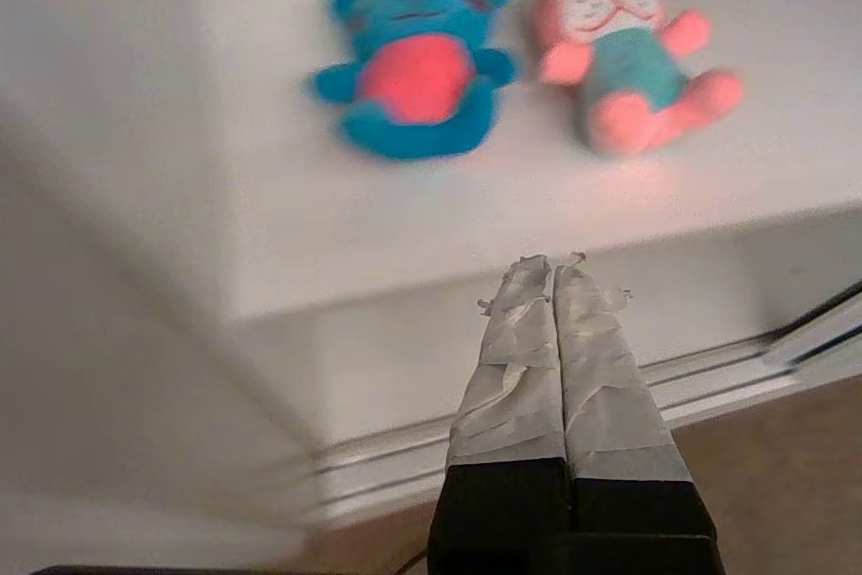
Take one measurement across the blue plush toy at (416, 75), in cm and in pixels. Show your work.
True span ≈ 17.1 cm
Endpoints: (313, 75), (513, 75)
Span in pixels = 513 − 313 = 200 px
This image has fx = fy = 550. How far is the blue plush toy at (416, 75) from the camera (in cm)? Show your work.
Depth = focal length × true span / span in pixels = 550 × 17.1 / 200 = 47.0 cm
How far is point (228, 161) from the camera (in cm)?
42.0
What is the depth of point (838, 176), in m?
0.490
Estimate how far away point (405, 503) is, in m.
0.742
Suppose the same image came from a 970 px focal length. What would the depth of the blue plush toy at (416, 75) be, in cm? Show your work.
Depth = focal length × true span / span in pixels = 970 × 17.1 / 200 = 82.9 cm
